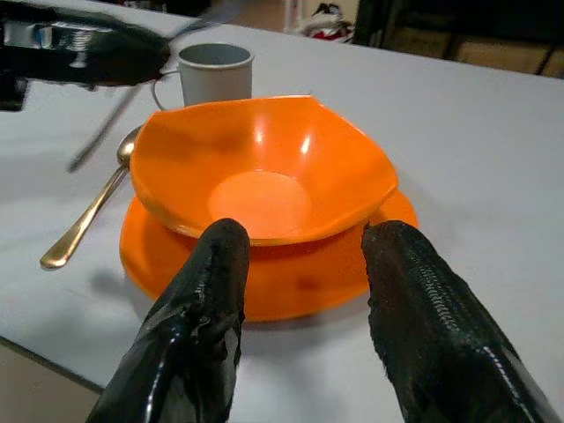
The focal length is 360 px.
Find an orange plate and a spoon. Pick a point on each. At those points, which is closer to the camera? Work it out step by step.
Orange plate: at (275, 165), depth ~ 33.7 cm
Spoon: at (59, 253), depth ~ 26.8 cm
Comparison: 26.8 < 33.7
Closer: spoon
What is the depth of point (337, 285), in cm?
24.9
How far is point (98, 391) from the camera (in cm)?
20.1
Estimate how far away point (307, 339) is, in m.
0.228
